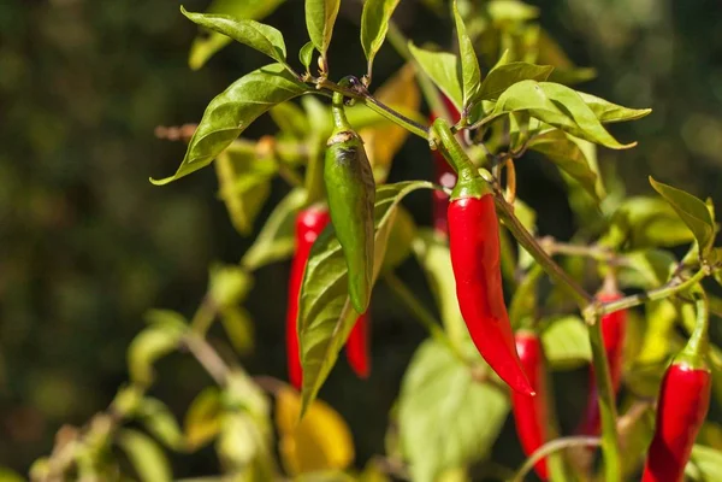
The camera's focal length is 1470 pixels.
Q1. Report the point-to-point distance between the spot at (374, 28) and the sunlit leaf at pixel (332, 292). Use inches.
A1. approximately 3.3 inches

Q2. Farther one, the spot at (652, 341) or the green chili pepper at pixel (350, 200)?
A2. the spot at (652, 341)

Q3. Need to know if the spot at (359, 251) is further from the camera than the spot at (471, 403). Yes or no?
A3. no

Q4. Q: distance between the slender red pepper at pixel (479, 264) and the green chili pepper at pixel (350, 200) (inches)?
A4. approximately 1.7 inches

